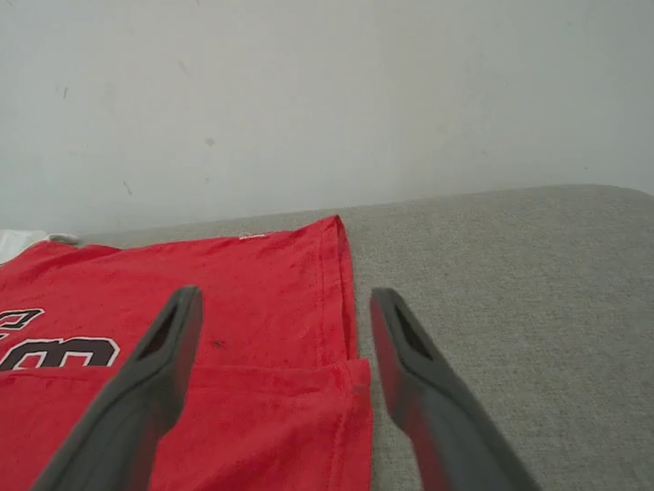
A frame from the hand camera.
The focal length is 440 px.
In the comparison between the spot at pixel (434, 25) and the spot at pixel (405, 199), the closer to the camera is the spot at pixel (434, 25).
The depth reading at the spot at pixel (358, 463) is 20.1 cm.
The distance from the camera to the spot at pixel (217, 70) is 47.4 cm.
